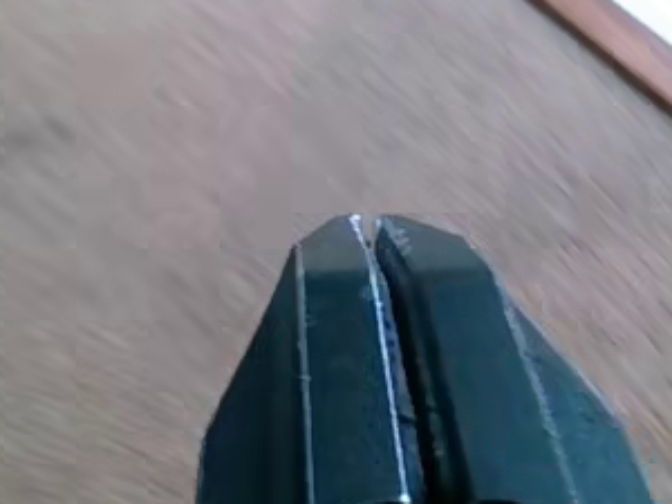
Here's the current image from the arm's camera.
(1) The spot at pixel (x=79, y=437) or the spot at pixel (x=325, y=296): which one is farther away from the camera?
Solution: The spot at pixel (x=79, y=437)
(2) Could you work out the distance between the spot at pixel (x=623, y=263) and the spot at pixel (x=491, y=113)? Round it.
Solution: 6 cm
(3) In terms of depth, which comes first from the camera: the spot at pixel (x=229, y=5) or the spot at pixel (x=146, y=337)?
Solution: The spot at pixel (x=146, y=337)
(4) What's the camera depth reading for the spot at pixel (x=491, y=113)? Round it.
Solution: 24 cm
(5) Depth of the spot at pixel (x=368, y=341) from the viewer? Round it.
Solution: 7 cm
